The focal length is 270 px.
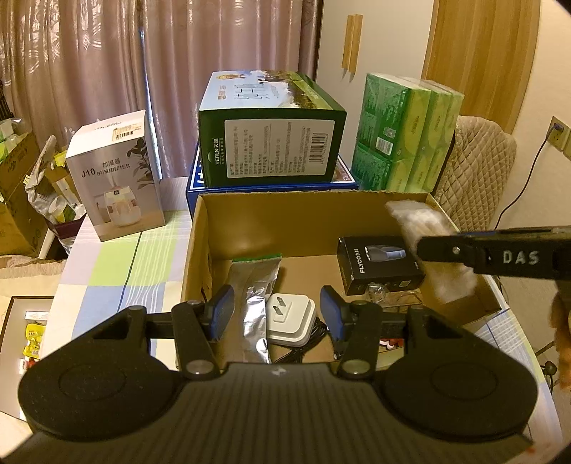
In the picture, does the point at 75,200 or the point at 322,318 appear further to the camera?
the point at 75,200

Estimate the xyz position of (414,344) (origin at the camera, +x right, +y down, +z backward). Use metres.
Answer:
(0.040, 0.035, -0.066)

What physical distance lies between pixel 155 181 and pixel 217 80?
0.22 meters

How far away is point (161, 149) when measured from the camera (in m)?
1.34

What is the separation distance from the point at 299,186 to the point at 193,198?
0.17 meters

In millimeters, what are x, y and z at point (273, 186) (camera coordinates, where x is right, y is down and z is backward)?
(-8, -61, -404)

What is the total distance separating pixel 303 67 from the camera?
115.2 centimetres

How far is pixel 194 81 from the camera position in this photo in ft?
3.70

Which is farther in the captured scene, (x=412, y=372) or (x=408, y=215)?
(x=408, y=215)

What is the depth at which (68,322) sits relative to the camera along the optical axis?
0.29 metres

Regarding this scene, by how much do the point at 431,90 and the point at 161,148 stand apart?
134.8 centimetres

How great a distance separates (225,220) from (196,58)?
43.83 inches

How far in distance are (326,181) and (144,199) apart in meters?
0.30

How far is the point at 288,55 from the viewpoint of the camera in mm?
1080

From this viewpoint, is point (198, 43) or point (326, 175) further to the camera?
point (198, 43)

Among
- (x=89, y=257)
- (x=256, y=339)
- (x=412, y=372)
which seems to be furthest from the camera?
(x=89, y=257)

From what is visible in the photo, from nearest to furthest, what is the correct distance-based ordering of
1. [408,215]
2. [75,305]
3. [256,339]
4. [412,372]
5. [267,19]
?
[412,372], [408,215], [256,339], [75,305], [267,19]

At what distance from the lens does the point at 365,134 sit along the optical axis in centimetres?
44.1

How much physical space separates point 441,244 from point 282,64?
1252 millimetres

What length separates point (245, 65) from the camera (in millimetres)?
1132

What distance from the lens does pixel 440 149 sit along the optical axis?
493mm

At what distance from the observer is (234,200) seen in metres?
0.33

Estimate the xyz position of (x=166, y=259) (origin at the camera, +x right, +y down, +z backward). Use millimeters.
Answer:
(-184, 53, -405)
